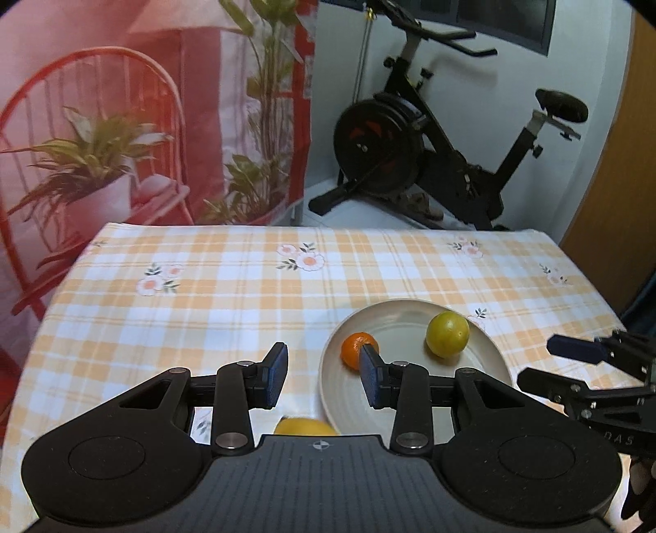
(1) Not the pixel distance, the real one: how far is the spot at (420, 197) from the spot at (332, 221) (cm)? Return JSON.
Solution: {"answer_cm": 46.1}
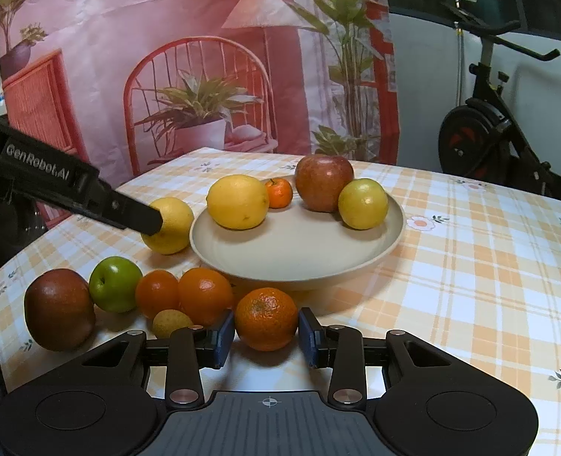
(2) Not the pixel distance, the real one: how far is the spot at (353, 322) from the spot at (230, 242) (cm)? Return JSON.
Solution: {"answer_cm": 13.9}
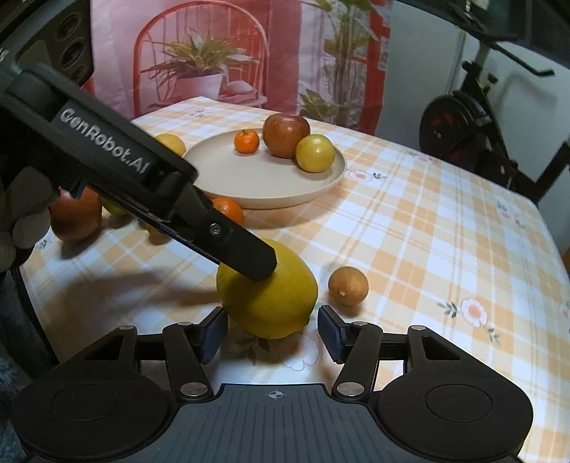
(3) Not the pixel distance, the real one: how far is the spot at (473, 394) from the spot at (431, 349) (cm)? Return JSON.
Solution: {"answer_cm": 2.9}
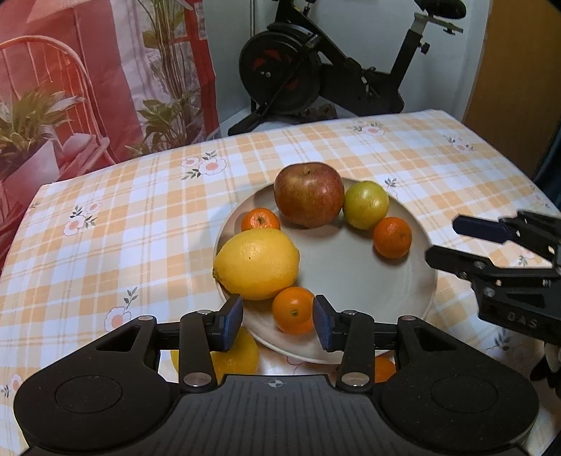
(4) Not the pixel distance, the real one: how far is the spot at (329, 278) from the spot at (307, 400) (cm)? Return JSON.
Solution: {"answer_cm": 18.2}
